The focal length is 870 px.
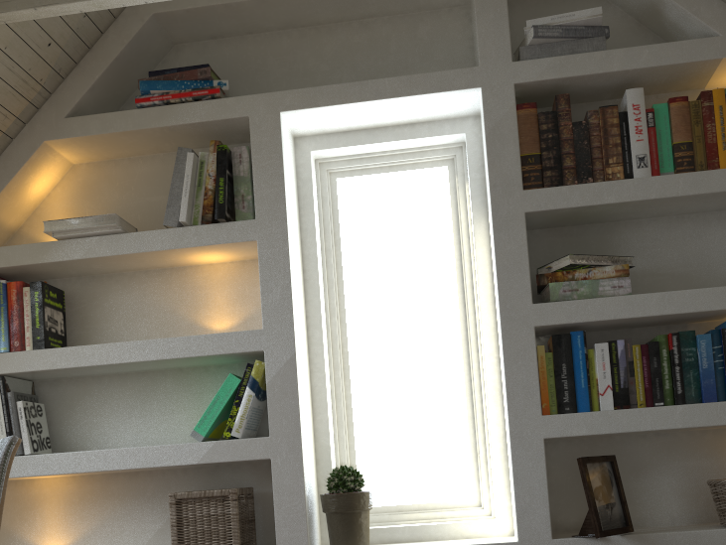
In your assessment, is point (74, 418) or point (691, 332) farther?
point (74, 418)

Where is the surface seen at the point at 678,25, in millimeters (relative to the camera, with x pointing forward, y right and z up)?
(2731, 931, 717)

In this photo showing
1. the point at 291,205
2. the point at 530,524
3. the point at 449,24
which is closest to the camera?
the point at 530,524

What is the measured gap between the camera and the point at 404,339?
291 cm

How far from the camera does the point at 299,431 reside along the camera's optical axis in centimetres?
252

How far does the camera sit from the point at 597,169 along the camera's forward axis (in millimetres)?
2624

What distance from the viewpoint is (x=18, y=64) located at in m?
2.65

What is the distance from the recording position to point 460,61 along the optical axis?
2.92 meters

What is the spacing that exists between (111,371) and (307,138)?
980 millimetres

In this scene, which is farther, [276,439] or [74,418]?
[74,418]

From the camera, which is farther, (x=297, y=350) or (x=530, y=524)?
(x=297, y=350)

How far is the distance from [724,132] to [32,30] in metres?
1.98

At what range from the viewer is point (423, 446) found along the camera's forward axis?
282cm

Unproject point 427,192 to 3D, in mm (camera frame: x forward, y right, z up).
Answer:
(3008, 216, 263)

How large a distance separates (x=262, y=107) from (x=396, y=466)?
1.20m

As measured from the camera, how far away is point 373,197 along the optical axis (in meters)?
3.03

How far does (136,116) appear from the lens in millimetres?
2797

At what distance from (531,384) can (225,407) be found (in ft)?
3.00

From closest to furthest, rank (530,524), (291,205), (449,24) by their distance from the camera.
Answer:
(530,524) → (291,205) → (449,24)

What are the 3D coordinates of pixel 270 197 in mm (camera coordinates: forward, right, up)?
(2686, -276, 221)

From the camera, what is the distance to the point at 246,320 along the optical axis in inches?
111

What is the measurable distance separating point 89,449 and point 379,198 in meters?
1.27

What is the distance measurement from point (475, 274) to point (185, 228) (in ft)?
3.01
